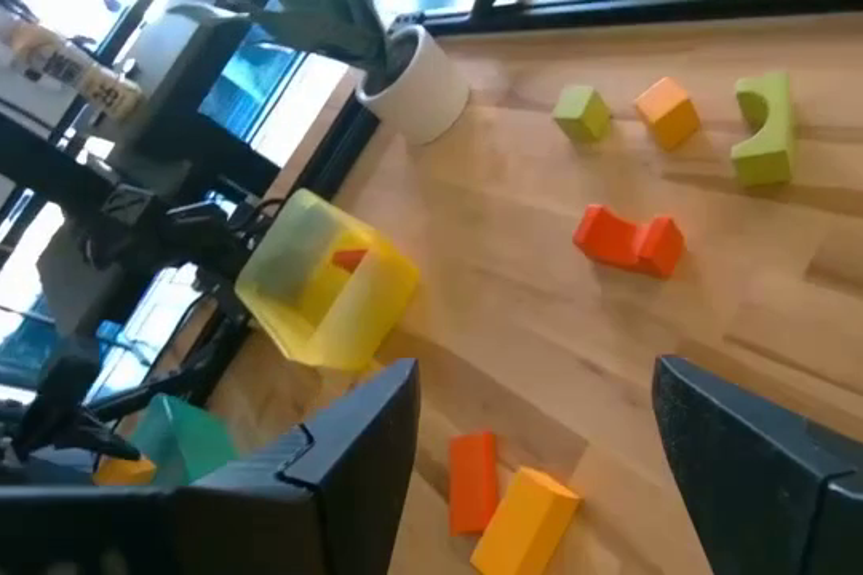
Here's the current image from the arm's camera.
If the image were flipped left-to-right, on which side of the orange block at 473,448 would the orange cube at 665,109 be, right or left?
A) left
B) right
A
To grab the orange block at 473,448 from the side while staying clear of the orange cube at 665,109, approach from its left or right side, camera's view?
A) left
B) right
A
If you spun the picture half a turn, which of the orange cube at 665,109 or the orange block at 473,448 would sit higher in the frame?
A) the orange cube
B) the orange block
B
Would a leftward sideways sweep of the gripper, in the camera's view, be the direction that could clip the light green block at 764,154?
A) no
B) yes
A
